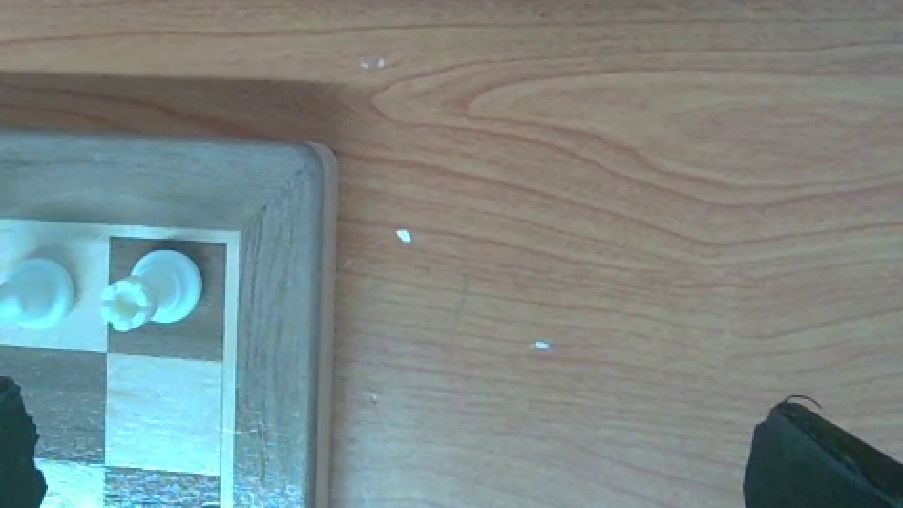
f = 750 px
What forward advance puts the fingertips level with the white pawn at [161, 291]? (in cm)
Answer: 7.4 centimeters
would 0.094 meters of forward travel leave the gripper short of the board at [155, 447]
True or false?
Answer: false
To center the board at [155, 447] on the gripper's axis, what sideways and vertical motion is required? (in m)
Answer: left 0.062 meters, down 0.074 meters
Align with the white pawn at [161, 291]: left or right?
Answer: left
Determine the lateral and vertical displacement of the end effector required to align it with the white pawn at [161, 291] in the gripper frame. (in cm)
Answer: left 5.6 centimeters, down 3.0 centimeters
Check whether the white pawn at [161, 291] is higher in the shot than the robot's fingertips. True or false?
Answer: true
